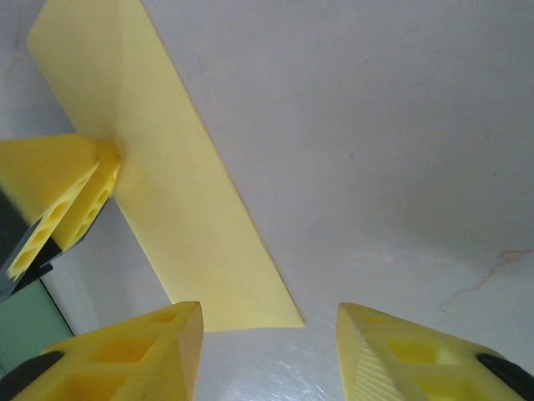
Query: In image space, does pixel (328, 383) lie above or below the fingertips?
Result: below
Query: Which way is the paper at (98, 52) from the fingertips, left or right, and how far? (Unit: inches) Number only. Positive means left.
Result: 3.4
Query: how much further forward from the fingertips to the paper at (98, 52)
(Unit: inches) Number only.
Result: 4.3
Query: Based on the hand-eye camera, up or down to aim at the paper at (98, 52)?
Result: up
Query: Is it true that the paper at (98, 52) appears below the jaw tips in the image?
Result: no
